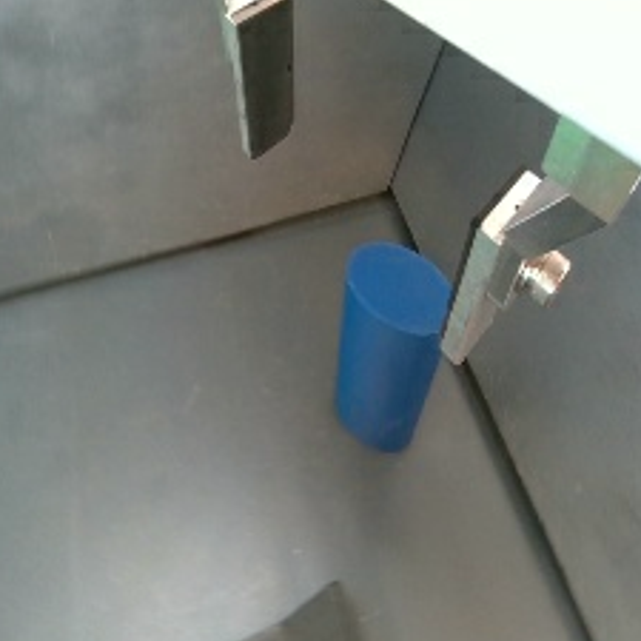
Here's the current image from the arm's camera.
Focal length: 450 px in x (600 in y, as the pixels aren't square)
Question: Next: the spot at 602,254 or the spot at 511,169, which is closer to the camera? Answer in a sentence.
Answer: Between the spot at 511,169 and the spot at 602,254, the nearer to the camera turns out to be the spot at 602,254.

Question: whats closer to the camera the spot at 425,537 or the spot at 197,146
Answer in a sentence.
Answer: The nearer to the camera, of the spot at 425,537 and the spot at 197,146, is the spot at 425,537.

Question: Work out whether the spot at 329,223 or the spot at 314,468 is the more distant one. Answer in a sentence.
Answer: In this photo, of the spot at 329,223 and the spot at 314,468, the more distant one is the spot at 329,223.

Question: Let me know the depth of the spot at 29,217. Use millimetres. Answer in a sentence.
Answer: From the viewpoint of this photo, the spot at 29,217 is 306 mm away.

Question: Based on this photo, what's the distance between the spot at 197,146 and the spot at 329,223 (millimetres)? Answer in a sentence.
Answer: In the real scene, the spot at 197,146 and the spot at 329,223 are separated by 108 mm, point to point.

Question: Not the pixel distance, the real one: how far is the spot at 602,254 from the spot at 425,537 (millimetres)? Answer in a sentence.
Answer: The vector from the spot at 602,254 to the spot at 425,537 has a length of 158 mm.

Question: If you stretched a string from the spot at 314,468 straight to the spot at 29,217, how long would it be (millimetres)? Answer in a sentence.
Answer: The estimated distance from the spot at 29,217 to the spot at 314,468 is 234 mm.

